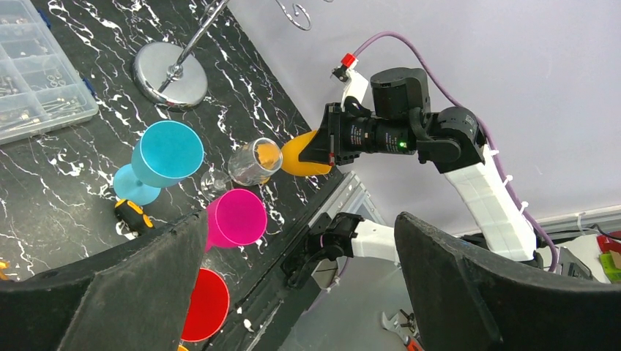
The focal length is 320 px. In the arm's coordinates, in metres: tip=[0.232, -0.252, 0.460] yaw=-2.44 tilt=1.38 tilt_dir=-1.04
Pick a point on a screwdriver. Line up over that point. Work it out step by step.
Screwdriver: at (130, 213)
Where the gripper would land: (96, 288)
Gap right in the picture ~ 0.016 m
Gap up in the picture ~ 0.110 m
Picture right, in the arm's axes = (cos(yaw), sin(yaw)) = (cos(-2.44), sin(-2.44)) = (-0.764, -0.645)
Picture up, in the arm's axes = (-sin(yaw), cos(yaw)) = (0.645, -0.764)
Move = gap right * picture right + gap up * picture up = 0.016 * (-0.764, -0.645) + 0.110 * (0.645, -0.764) = (0.059, -0.094) m
Target = tip + move = (0.232, -0.252) + (0.059, -0.094) = (0.291, -0.346) m
Distance to move = sqrt(0.059**2 + (-0.094)**2) = 0.111 m
Lined up to begin with (within 0.02 m)? 0.111 >= 0.02, so no
